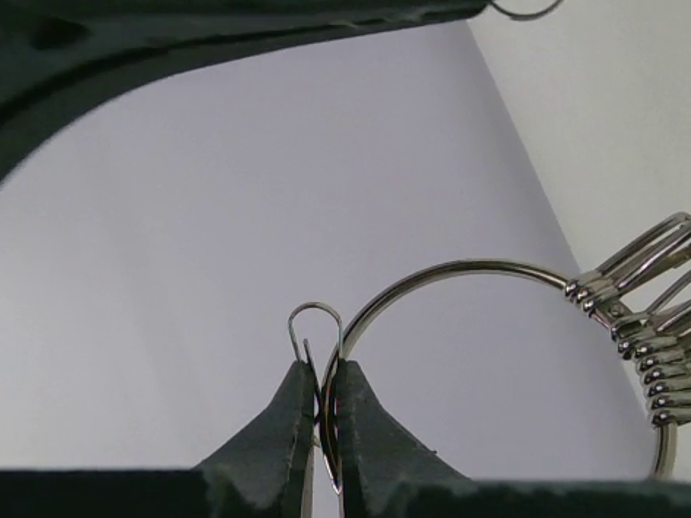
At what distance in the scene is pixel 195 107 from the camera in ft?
2.611

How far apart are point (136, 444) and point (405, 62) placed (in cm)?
62.4

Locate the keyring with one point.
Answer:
(478,267)

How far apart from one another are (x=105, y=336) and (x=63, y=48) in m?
0.758

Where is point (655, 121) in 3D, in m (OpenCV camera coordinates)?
(0.209, -0.092, 0.395)

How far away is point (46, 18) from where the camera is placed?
8.7cm

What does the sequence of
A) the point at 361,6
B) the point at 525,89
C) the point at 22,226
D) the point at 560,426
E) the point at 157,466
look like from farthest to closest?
the point at 22,226
the point at 157,466
the point at 560,426
the point at 525,89
the point at 361,6

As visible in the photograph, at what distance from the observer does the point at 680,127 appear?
14.55 inches

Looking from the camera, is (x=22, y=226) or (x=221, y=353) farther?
(x=22, y=226)

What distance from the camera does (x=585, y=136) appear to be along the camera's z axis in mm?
517

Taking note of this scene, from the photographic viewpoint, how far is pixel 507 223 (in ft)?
2.352

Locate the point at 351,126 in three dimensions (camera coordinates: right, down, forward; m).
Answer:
(0.007, -0.172, 0.760)

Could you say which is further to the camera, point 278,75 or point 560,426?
point 278,75

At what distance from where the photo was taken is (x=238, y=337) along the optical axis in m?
0.753

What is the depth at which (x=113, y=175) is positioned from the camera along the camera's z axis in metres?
0.804

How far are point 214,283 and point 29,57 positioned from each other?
27.07 inches

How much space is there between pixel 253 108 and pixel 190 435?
0.448m

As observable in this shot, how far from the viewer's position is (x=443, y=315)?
0.718 metres
